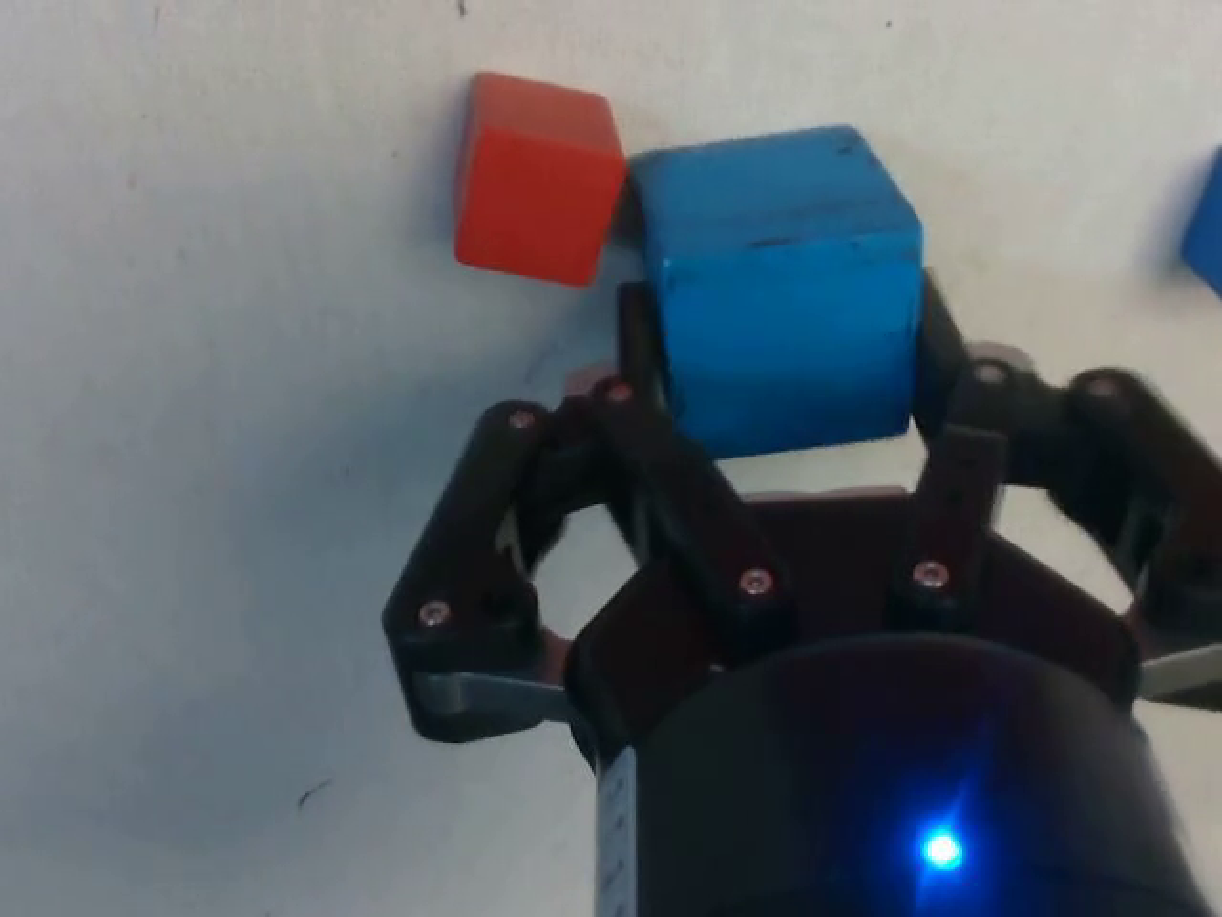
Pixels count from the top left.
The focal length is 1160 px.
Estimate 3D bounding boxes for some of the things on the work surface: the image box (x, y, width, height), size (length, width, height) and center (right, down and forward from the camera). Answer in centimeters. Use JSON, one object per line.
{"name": "red cube", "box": [454, 73, 172, 214], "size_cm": [3.1, 3.0, 3.3], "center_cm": [-1.6, -5.8, 24.0]}

